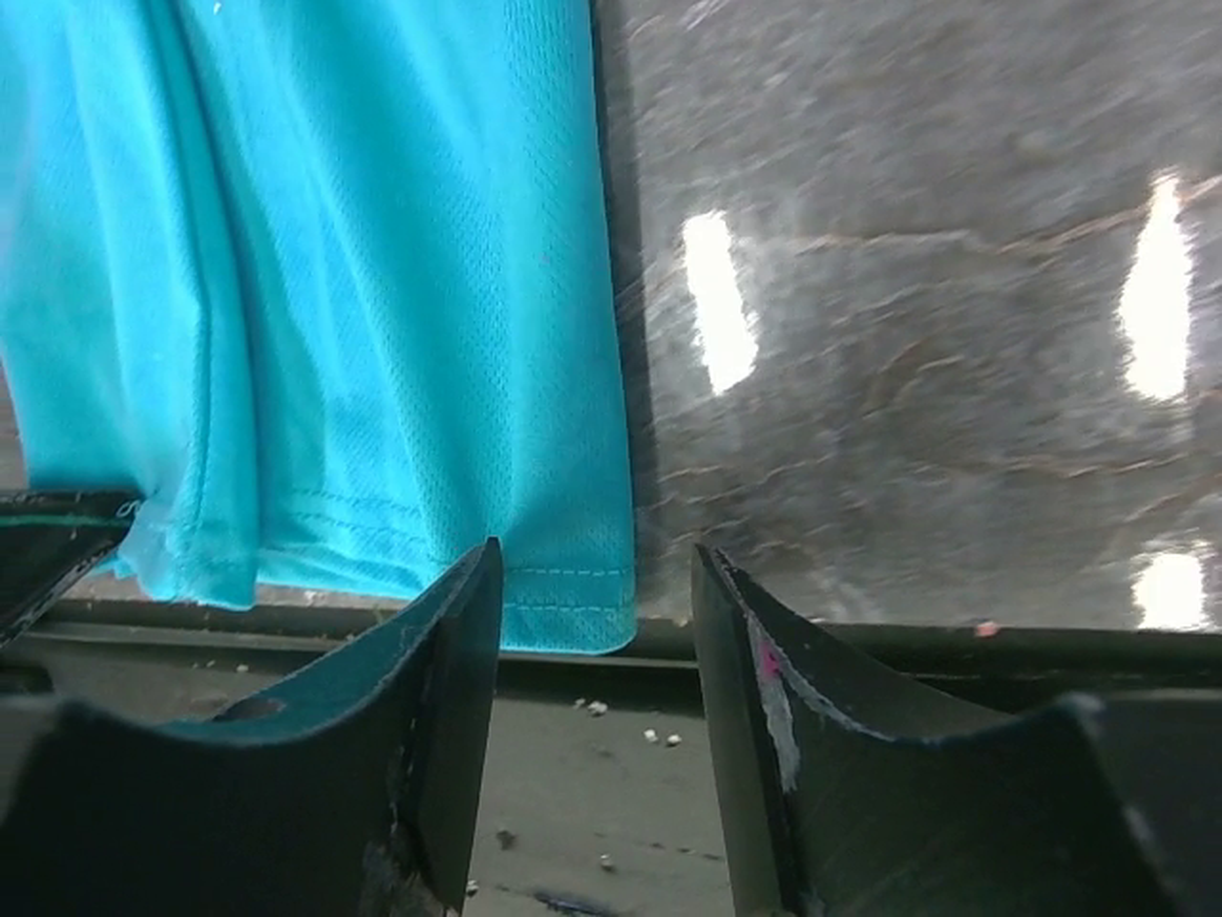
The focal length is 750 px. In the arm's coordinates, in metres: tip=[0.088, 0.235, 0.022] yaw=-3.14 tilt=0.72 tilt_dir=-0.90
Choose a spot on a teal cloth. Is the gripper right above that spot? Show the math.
Teal cloth: at (308, 276)
Spot straight below the gripper: (608, 555)
Offset right in the picture ≈ -0.080 m
Offset up in the picture ≈ 0.053 m
Picture right, in the arm's axes = (cos(yaw), sin(yaw)) = (cos(-3.14), sin(-3.14)) = (-1.000, -0.002)
Picture up, in the arm's axes = (-sin(yaw), cos(yaw)) = (0.002, -1.000)
Move = offset right * picture right + offset up * picture up = -0.080 * (-1.000, -0.002) + 0.053 * (0.002, -1.000) = (0.080, -0.053) m
Target = tip + move = (0.088, 0.235) + (0.080, -0.053) = (0.168, 0.182) m
Distance to move = sqrt(0.080^2 + (-0.053)^2) = 0.096 m
Lined up (within 0.02 m)? 0.096 >= 0.02, so no
